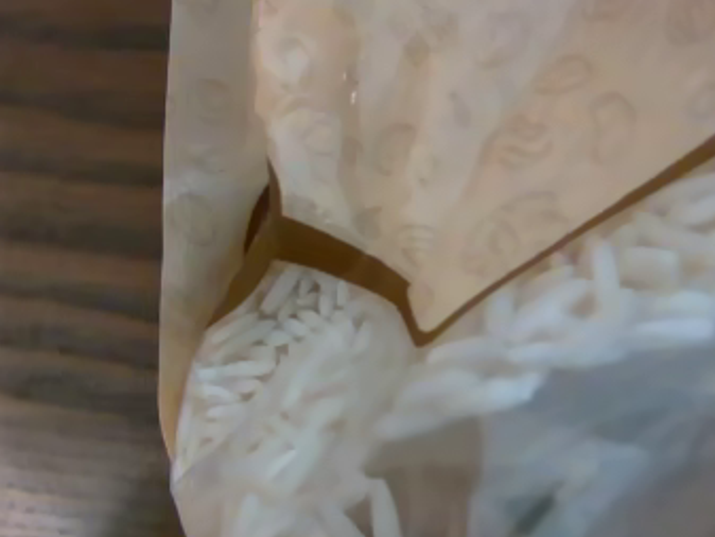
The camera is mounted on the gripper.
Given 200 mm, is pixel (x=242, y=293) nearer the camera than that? yes
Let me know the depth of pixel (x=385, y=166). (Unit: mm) about 94 mm
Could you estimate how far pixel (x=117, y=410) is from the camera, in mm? about 105 mm
